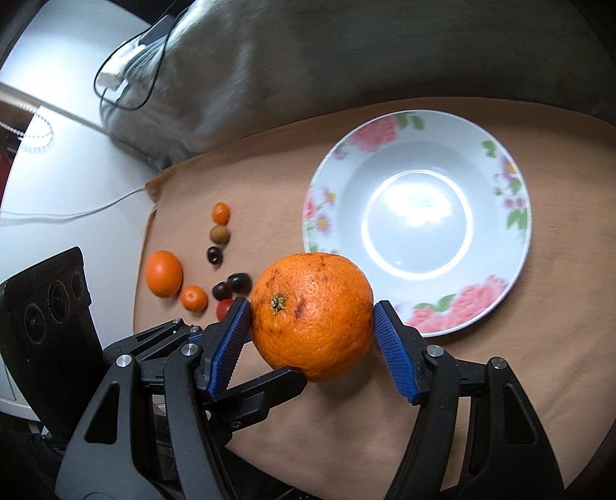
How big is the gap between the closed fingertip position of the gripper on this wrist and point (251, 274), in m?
0.15

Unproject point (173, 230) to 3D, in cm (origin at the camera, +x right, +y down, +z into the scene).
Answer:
(-24.5, -2.4, 38.0)

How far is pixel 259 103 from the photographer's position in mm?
208

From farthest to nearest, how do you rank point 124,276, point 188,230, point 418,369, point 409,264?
point 124,276 → point 188,230 → point 409,264 → point 418,369

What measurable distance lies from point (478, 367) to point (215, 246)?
311mm

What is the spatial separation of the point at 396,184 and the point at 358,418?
0.680 ft

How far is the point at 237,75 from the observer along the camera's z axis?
175 mm

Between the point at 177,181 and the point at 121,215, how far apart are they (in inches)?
5.87

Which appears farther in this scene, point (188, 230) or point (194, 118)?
point (188, 230)

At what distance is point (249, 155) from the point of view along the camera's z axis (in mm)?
304

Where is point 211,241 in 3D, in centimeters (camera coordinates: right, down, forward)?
(-12.5, -0.3, 28.9)

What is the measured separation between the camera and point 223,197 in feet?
1.04

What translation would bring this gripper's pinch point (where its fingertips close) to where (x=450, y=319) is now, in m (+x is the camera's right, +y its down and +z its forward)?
(0.091, 0.013, 0.000)

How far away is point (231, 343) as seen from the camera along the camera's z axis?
0.289 ft

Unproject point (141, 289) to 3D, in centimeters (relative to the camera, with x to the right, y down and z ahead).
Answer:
(-36.6, 10.1, 41.8)

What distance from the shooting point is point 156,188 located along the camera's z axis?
43.2 cm

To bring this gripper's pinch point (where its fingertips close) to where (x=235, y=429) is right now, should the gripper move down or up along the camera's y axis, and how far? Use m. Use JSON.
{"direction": "down", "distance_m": 0.045}

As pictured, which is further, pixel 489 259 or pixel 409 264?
pixel 409 264

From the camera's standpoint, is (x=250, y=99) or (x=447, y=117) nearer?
(x=447, y=117)

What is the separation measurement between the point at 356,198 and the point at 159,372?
7.40 inches

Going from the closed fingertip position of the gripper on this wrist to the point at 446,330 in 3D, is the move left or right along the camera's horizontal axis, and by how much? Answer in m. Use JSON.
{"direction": "right", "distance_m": 0.085}

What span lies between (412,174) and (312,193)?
0.287 ft

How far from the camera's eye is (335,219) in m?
0.20

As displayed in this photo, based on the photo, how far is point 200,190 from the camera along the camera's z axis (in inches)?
13.95

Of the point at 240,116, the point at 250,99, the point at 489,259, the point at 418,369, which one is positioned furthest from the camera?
the point at 240,116

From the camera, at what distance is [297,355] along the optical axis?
0.10 metres

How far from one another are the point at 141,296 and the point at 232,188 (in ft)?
1.10
